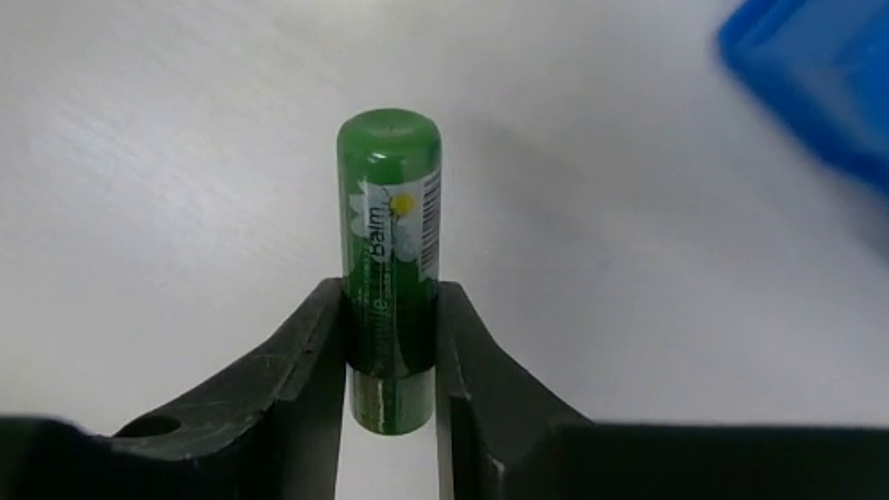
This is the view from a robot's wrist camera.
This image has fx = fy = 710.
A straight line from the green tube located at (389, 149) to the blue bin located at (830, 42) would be 10.6 centimeters long.
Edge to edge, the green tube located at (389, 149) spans 1.7 centimeters.
